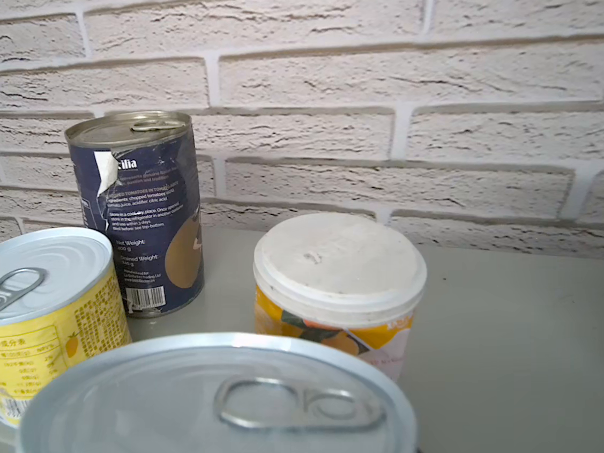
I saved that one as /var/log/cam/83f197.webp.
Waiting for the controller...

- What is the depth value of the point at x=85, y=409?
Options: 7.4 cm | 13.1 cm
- 7.4 cm
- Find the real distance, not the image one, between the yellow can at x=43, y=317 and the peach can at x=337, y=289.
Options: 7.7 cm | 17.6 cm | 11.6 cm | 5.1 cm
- 11.6 cm
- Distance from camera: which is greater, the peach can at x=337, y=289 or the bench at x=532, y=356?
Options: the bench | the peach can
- the bench
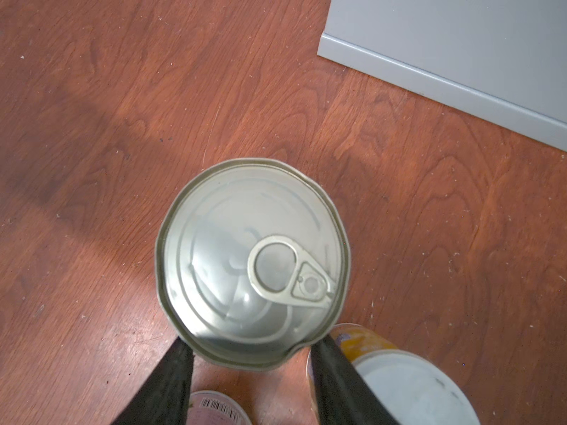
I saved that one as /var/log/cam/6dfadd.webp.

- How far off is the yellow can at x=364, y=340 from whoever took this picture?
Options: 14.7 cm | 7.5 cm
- 14.7 cm
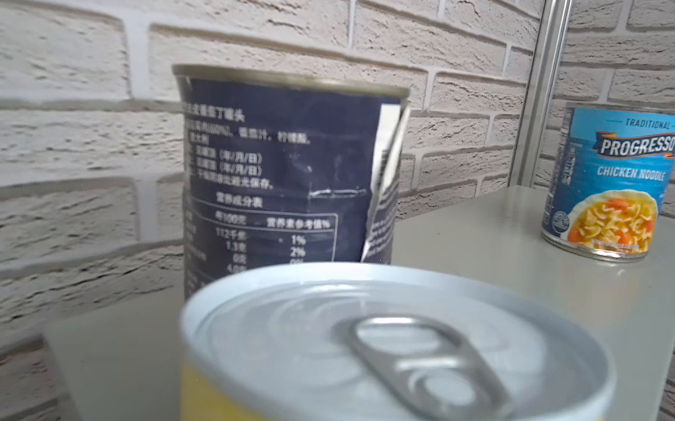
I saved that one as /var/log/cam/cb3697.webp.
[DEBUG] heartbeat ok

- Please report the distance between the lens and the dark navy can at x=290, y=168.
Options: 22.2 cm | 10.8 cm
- 10.8 cm
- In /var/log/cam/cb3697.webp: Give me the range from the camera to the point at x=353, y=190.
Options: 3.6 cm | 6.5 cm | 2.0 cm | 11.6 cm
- 11.6 cm
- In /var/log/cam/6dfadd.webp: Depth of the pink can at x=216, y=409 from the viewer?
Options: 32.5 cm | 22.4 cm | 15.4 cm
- 15.4 cm
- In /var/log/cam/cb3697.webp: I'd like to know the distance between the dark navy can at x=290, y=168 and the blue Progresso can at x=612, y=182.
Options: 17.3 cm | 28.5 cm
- 28.5 cm
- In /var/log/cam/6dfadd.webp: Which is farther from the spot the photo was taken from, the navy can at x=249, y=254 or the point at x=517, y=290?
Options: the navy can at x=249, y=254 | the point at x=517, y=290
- the point at x=517, y=290
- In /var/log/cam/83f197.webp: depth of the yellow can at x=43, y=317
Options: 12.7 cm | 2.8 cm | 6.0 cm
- 12.7 cm
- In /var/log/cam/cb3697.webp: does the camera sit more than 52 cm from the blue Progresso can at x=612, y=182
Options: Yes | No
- No
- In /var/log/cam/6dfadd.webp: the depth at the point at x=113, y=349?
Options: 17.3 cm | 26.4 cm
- 17.3 cm
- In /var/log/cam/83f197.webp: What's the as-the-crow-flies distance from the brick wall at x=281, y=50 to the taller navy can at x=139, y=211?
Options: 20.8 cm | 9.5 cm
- 20.8 cm
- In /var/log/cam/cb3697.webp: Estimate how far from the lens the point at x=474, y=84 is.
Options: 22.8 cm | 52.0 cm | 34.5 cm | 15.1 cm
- 52.0 cm
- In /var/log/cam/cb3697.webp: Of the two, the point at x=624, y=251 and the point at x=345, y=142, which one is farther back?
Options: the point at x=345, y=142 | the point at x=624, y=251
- the point at x=624, y=251
